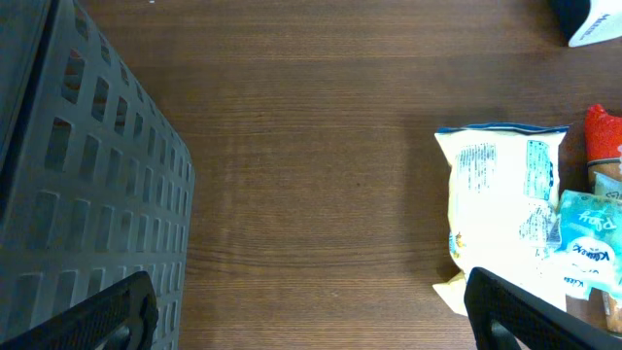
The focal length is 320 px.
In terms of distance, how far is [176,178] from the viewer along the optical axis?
320 millimetres

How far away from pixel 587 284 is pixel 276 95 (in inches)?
15.57

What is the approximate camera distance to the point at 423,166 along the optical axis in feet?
1.268

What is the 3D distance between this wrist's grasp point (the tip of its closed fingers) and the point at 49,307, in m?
0.127

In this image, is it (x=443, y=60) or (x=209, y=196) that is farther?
(x=443, y=60)

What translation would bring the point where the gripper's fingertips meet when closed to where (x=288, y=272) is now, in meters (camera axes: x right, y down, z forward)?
(-0.026, 0.077, 0.266)

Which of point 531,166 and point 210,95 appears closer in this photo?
point 531,166

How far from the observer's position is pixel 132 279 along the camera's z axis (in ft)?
0.279

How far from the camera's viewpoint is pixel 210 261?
368mm

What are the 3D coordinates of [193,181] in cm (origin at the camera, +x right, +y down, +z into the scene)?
(-14.5, 0.7, 38.6)

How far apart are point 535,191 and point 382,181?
0.157m

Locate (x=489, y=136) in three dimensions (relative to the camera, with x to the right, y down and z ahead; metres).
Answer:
(0.188, -0.041, 0.333)

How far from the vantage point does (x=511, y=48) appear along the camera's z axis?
421 millimetres

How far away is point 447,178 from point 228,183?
267mm

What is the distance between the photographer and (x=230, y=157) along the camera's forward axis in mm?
399

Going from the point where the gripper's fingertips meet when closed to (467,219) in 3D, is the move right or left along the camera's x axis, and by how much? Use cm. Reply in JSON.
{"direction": "right", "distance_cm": 15.8}

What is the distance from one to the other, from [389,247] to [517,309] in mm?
298

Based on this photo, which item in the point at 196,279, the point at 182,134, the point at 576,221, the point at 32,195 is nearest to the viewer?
the point at 32,195

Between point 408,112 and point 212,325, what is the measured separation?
13.65 inches

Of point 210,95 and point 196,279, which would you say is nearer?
point 196,279

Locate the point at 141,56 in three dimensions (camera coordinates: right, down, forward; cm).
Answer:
(-24.0, -16.7, 44.1)

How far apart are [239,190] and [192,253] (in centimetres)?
9.2

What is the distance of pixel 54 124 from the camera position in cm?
14.2

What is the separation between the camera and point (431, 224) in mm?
369

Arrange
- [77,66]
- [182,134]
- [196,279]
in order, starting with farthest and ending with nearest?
[182,134], [196,279], [77,66]

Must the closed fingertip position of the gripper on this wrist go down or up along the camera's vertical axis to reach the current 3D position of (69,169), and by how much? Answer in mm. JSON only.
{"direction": "up", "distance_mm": 37}

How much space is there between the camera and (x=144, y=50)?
17.45 inches
